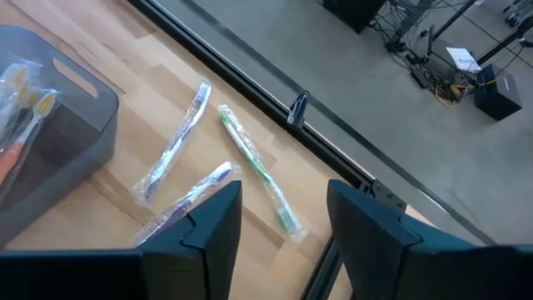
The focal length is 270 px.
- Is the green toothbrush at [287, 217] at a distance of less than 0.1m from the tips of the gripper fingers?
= No
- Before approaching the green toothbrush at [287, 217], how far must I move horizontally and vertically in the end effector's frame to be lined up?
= 0.017m right and 0.143m down
